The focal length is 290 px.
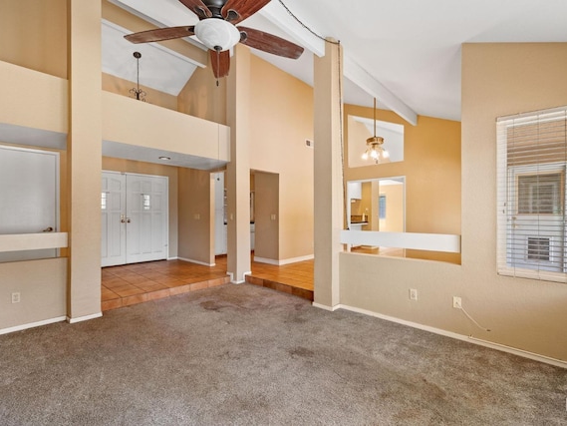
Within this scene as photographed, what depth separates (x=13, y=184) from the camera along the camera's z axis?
451 centimetres

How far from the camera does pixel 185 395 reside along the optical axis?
2096 mm

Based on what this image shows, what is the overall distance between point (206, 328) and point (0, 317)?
2.21 m

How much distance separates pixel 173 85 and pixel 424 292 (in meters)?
6.53

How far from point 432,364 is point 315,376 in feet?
3.36

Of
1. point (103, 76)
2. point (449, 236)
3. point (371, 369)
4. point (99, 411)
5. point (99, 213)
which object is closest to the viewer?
point (99, 411)

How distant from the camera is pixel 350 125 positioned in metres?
7.68

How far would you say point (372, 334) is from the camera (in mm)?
3100

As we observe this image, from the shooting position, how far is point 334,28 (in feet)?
11.0

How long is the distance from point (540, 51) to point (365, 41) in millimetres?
1657

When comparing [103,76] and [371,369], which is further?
[103,76]

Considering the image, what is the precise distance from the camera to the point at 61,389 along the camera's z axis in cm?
218

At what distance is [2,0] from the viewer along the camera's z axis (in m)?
4.01

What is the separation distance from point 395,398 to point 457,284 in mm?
1480

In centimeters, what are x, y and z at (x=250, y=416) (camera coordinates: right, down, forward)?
(-21, 130, 188)

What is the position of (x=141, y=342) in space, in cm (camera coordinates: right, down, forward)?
(-142, 130, 296)

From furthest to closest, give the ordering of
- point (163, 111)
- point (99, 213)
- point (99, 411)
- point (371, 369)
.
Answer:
point (163, 111), point (99, 213), point (371, 369), point (99, 411)

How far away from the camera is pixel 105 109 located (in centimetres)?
385

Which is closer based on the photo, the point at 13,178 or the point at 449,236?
the point at 449,236

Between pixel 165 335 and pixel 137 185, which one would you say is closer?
pixel 165 335

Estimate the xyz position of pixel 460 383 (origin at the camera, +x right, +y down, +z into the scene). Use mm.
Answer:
(1339, 1286, 2208)

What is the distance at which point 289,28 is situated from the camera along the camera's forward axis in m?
3.28

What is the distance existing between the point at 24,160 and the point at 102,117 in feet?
6.27
